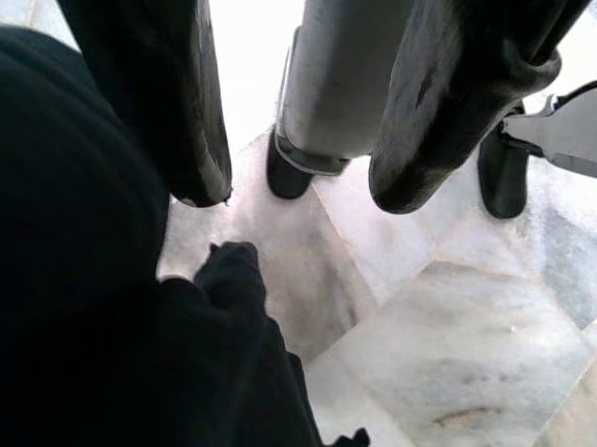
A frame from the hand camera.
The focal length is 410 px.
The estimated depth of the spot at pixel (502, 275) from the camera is 64.5 cm.
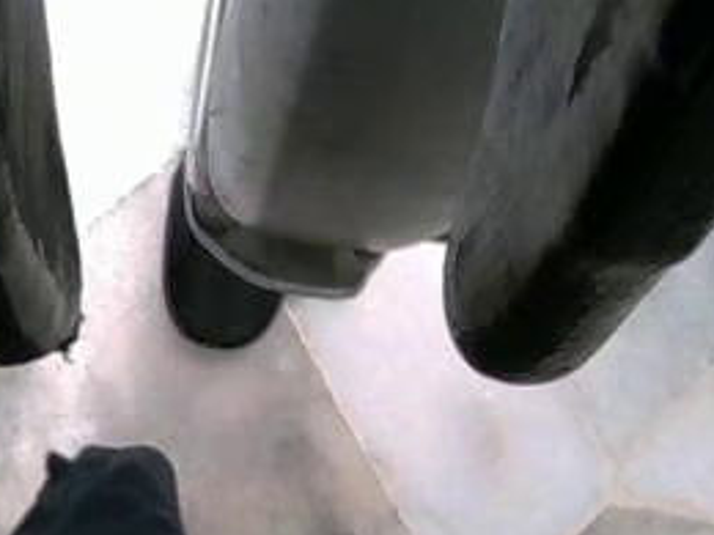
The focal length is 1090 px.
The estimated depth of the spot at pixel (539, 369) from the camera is 10.1 cm.
